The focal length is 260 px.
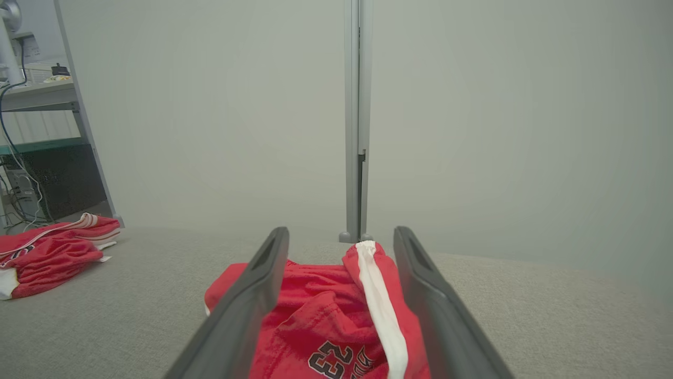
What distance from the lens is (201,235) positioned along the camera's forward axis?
53.1 centimetres

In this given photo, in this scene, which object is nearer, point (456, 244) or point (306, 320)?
point (306, 320)

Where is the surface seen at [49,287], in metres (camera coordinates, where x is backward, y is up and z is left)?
(-0.348, -0.109, 0.408)

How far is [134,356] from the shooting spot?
0.245 meters

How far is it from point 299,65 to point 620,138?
0.790m

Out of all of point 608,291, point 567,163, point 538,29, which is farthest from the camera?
point 567,163

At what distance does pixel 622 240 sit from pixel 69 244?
3.785 ft

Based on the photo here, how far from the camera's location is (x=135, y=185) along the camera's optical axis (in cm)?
96.7

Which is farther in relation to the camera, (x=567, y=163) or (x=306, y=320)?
(x=567, y=163)

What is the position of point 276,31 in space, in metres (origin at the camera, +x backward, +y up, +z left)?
(-0.681, 0.477, 0.162)

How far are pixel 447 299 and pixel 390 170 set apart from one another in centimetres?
69.0

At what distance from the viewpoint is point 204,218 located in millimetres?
946

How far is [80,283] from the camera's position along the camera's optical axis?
0.361 meters

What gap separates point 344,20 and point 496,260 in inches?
25.36

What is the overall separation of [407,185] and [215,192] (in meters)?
0.643

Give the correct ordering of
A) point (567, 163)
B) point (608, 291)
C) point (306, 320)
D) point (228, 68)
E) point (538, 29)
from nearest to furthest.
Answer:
point (306, 320) → point (608, 291) → point (538, 29) → point (567, 163) → point (228, 68)

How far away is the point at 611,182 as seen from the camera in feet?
1.941

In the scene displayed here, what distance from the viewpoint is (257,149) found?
80.7 centimetres

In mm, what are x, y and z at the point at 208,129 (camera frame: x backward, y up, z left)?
(-823, 258, 410)

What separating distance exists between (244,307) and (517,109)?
0.750m

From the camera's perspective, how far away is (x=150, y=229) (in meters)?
0.581

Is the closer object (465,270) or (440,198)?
(465,270)

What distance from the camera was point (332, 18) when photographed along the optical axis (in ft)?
2.110
